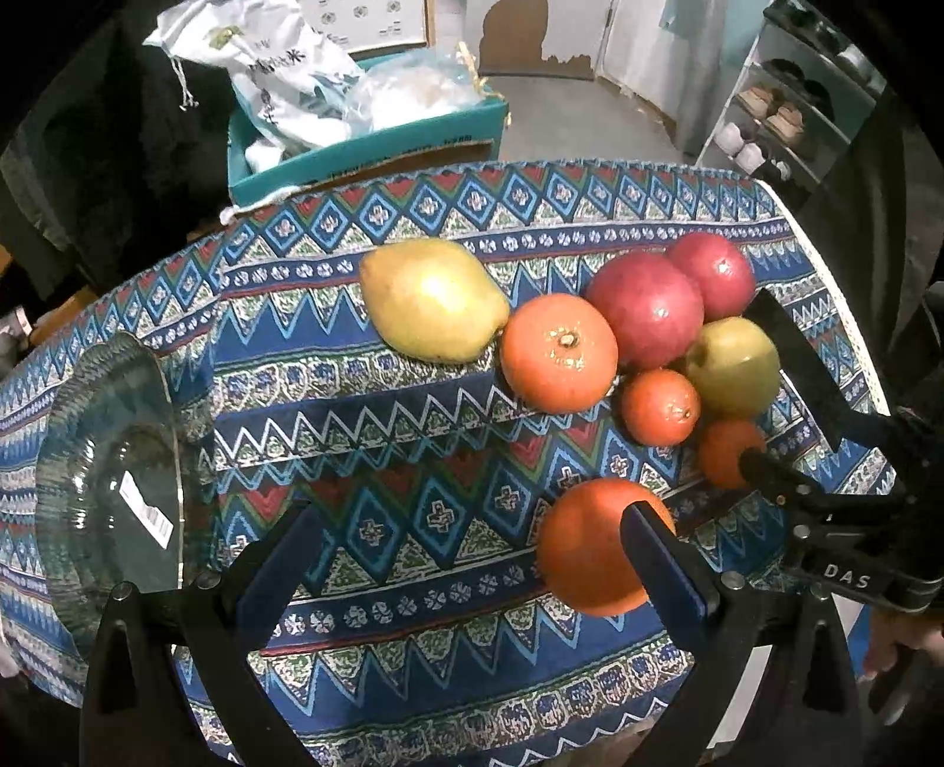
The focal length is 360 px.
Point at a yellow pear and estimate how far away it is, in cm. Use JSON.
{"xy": [434, 302], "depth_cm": 16.4}
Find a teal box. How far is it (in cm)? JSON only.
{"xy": [477, 126], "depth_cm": 35.6}
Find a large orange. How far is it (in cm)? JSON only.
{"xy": [584, 568], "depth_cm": 13.2}
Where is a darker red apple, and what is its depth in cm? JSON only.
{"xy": [650, 304], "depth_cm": 16.4}
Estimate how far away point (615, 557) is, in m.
0.129
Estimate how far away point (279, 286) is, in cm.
20.1
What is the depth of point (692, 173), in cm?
27.3
